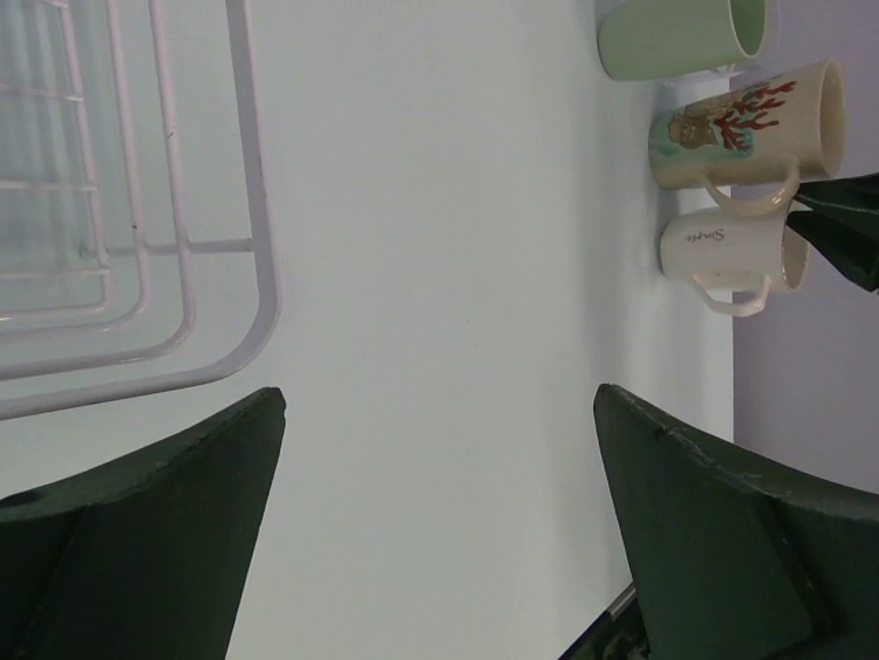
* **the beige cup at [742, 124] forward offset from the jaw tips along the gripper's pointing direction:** 13.3 inches
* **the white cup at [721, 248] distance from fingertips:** 17.0 inches
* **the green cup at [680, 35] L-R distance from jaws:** right by 7.0 inches
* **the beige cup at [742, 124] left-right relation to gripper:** right
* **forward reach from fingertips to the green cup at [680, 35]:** 13.3 inches
